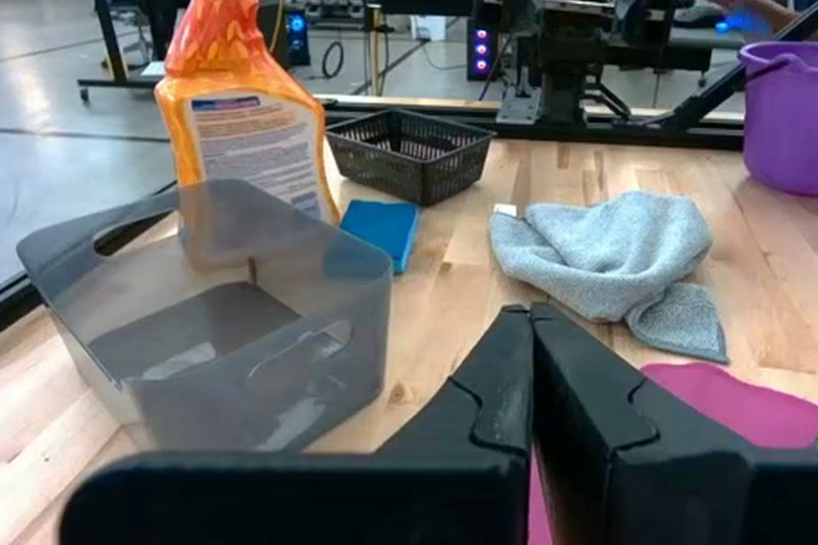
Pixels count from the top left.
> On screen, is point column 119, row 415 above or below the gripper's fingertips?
below
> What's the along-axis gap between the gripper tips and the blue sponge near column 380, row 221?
about 39.1 cm
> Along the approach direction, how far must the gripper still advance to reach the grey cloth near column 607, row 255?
about 28.8 cm
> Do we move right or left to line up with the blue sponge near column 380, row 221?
left
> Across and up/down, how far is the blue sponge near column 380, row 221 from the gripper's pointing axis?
left: 9.5 cm, then down: 11.7 cm
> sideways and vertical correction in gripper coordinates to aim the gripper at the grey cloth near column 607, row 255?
right: 8.3 cm, then down: 10.7 cm
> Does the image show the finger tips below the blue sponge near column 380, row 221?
yes
